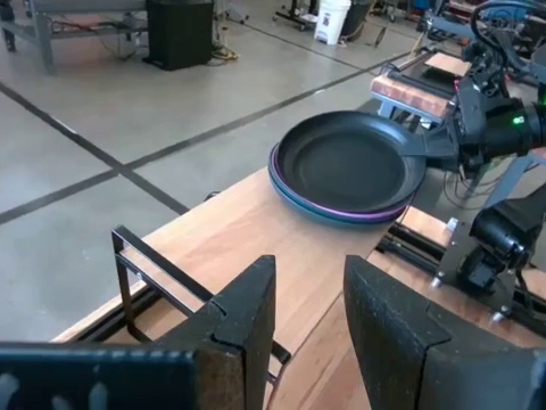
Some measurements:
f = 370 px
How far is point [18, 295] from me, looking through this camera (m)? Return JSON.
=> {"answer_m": 1.43}
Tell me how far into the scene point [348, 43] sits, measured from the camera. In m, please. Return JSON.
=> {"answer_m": 5.38}
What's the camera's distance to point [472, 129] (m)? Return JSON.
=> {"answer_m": 0.40}
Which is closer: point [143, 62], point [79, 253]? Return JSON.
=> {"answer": "point [79, 253]"}
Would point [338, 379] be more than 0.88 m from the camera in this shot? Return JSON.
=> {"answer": false}
